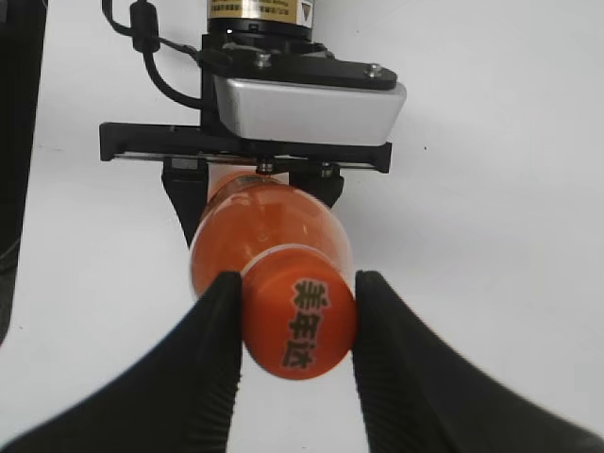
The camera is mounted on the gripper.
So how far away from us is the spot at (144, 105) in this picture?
roughly 0.322 m
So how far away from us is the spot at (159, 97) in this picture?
roughly 0.323 m
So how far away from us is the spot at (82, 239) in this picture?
roughly 0.327 m
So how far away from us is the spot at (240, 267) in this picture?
roughly 0.144 m
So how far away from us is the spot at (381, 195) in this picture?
roughly 0.367 m
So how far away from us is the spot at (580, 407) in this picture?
roughly 0.430 m
